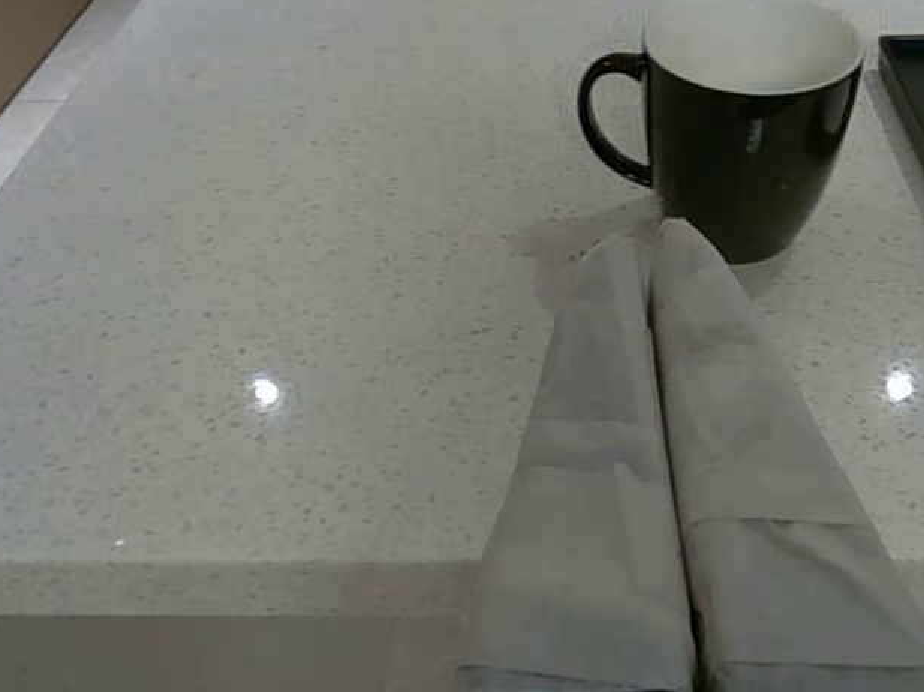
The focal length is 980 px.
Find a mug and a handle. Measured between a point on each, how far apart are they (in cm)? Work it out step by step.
Mug: pixel (743, 66), depth ≈ 45.1 cm
Handle: pixel (584, 101), depth ≈ 44.5 cm
Offset across the image ≈ 7.5 cm
Depth offset = 45.1 - 44.5 = 0.6 cm
Straight-line distance = √(offset across the image² + depth offset²) = √(7.5² + 0.6²) = 7.5 cm
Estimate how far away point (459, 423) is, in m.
0.39
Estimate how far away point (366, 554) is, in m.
0.35
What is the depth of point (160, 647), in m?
0.41
